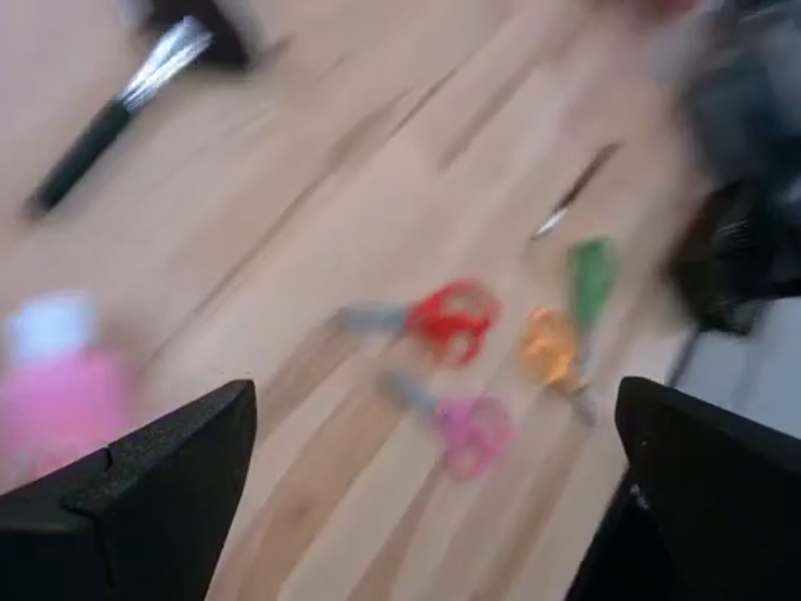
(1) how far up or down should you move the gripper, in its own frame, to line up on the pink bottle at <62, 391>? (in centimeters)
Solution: 4.8 cm down
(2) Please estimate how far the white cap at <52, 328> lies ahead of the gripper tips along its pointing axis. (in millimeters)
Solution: Approximately 106 mm
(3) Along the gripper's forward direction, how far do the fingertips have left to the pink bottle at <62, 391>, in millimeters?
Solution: Approximately 89 mm
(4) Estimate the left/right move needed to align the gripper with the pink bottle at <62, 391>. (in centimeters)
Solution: 13.8 cm to the left
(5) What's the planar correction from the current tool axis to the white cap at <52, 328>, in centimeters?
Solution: 14.8 cm to the left / 2.8 cm down
